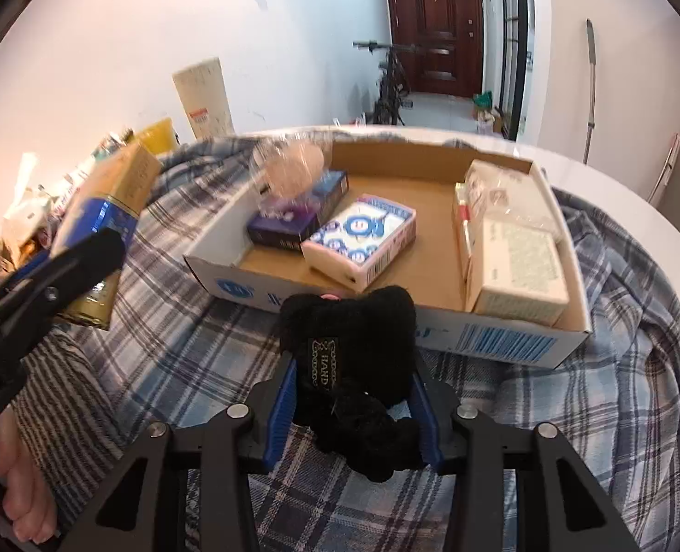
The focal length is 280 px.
Prompt: For pixel <382, 190> and pixel <580, 307>, which is farther from the camera?
(a) pixel <580, 307> (b) pixel <382, 190>
Response: b

Prompt: I'm checking: pixel <198, 261> further than 0.3m from the camera?
(a) Yes (b) No
Response: b

Prompt: What is the distance between the camera and pixel <458, 295>?
(a) 0.168m (b) 0.090m
Response: a

Prompt: What's the distance to pixel <531, 305> from the camera position?
(a) 0.101m (b) 0.056m
Response: a

Prompt: What's the camera's distance to pixel <468, 389>?
(a) 0.068m (b) 0.256m (c) 0.132m
Response: c

